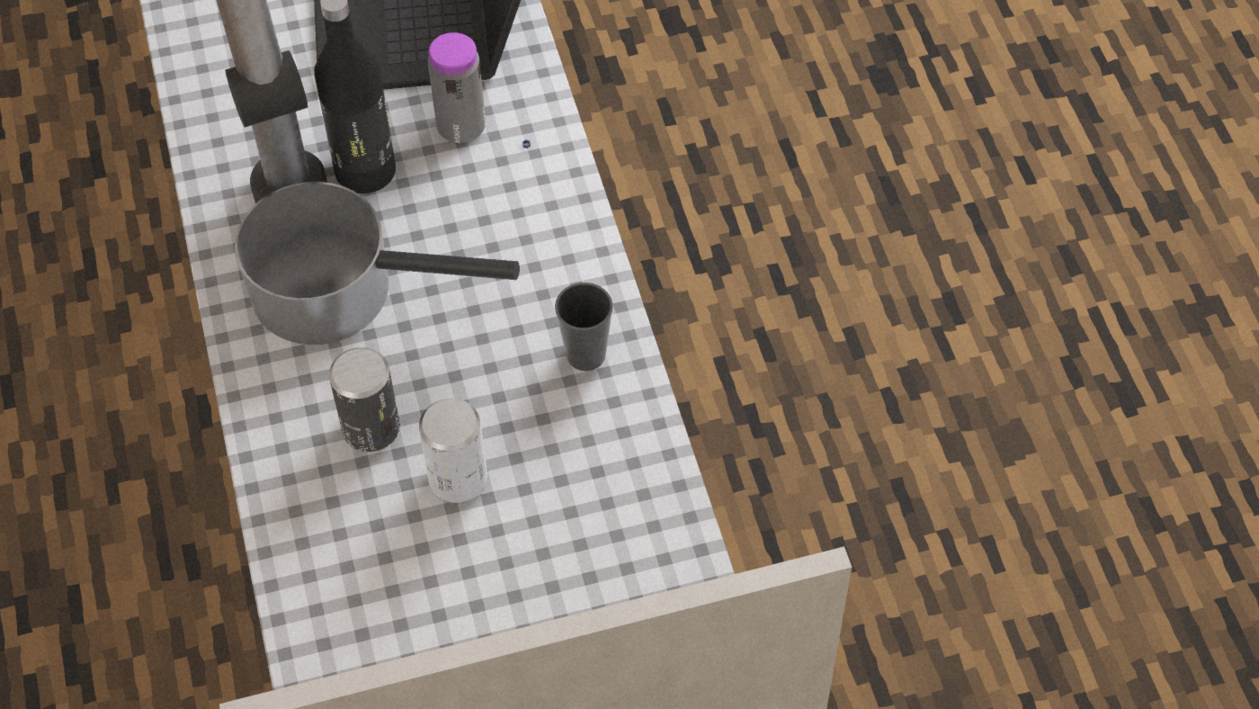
Prompt: How far from the camera would you say the cup @ column 584, row 324 is? Use a full sentence.
Response: The cup @ column 584, row 324 appears at a camera distance of 7.8 ft.

Prompt: What is the Euclidean distance between the jar @ column 456, row 87 and the pot @ column 329, row 263? Use a full sentence.
Response: The straight-line distance between the jar @ column 456, row 87 and the pot @ column 329, row 263 is 0.9 ft.

Prompt: How far away does the pot @ column 329, row 263 sit from the point where this was shot? Use a full sentence.
Response: The estimated depth of the pot @ column 329, row 263 from the camera is 8.1 ft.

Prompt: Give me the range from the camera to the jar @ column 456, row 87. Use a full sentence.
Response: The jar @ column 456, row 87 has a depth from the camera of 8.1 ft.

